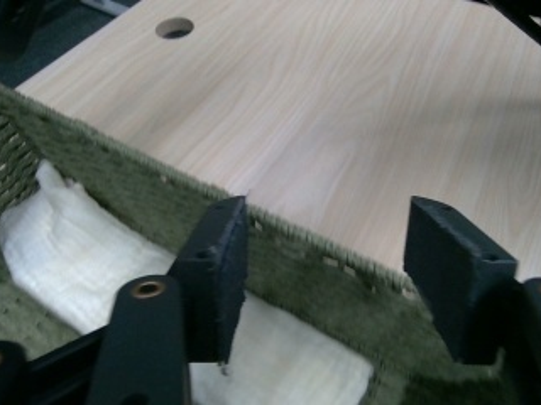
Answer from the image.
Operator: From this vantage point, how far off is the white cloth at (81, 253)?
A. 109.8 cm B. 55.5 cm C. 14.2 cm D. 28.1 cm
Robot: D
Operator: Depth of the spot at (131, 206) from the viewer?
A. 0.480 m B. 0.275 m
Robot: B
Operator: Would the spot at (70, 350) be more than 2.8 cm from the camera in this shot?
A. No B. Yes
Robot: B
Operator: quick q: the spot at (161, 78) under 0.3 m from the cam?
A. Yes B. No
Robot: B
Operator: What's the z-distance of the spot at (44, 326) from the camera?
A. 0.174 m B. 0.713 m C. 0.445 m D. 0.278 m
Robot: D
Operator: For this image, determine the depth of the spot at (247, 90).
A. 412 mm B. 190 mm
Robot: A
